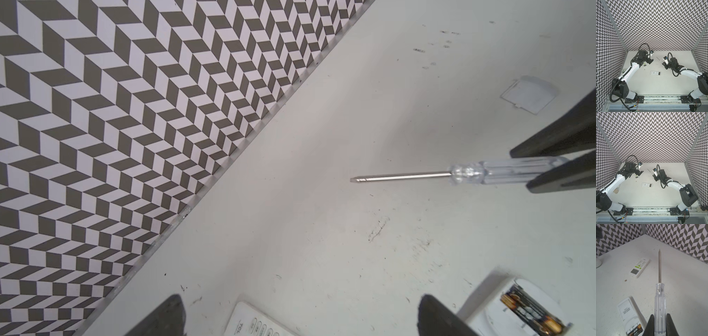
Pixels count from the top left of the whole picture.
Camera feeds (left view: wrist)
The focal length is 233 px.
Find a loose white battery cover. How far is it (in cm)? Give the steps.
Location: (530, 93)
Edges: (520, 109), (539, 78)
Size in pixels = sqrt((539 - 520)^2 + (109 - 78)^2) = 36 px
Real size ≈ 5.3 cm
Distance = focal length * real size / size in pixels = 233 * 5.3 / 36 = 34.3 cm
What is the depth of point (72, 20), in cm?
25.8
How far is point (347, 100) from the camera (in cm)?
43.3
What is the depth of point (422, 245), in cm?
29.6
